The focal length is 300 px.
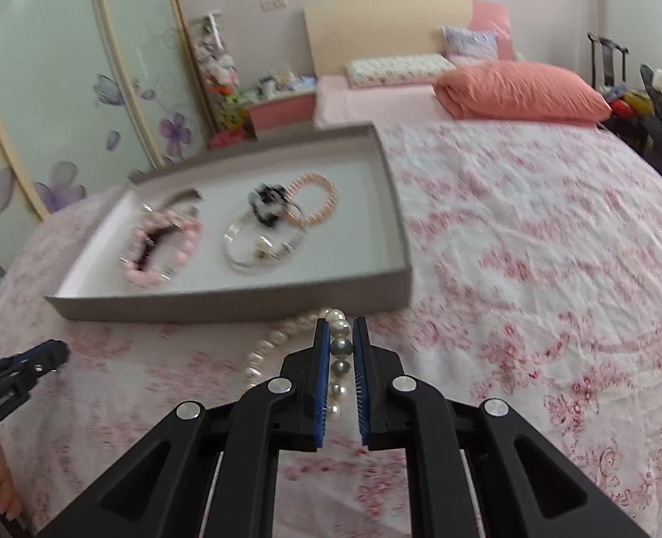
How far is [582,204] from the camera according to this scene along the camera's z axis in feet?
0.629

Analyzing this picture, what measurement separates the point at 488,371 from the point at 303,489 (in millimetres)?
105

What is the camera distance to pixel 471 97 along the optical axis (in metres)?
0.807

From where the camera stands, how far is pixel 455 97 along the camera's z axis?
0.991 m

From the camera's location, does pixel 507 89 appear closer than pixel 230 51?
Yes

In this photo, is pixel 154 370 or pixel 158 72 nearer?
pixel 154 370

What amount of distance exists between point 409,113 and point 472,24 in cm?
123.1

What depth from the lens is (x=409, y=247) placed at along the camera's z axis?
14.7 centimetres

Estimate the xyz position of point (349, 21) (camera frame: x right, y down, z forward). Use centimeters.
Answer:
(10.7, -160.4, 143.9)

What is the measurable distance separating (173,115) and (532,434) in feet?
6.669

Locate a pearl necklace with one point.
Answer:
(289, 330)

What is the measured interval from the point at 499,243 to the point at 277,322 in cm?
15.5

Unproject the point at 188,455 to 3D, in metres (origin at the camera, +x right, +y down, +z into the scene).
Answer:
(-0.031, 0.041, 0.050)

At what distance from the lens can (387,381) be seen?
81 mm

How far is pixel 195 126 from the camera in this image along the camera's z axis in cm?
177.4

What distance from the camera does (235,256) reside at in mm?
218

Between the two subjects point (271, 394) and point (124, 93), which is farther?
point (124, 93)

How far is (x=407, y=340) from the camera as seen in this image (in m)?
0.151
